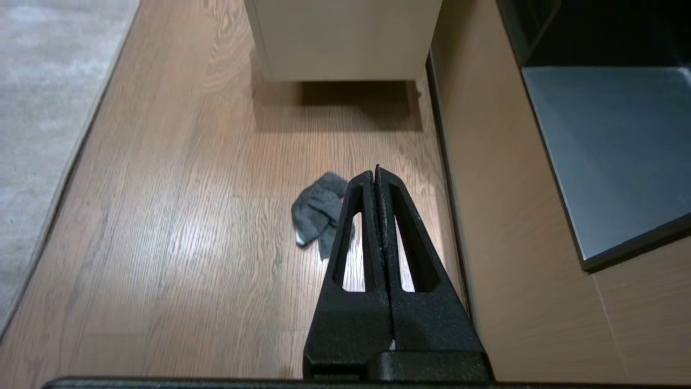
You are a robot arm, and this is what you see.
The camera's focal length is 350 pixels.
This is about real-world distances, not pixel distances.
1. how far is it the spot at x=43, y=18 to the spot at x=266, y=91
0.775 metres.
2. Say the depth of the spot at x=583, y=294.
0.354 metres.
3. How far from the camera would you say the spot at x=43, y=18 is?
1.072 metres.
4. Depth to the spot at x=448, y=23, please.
0.800 metres.
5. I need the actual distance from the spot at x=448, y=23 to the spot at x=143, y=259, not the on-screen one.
0.864 metres.
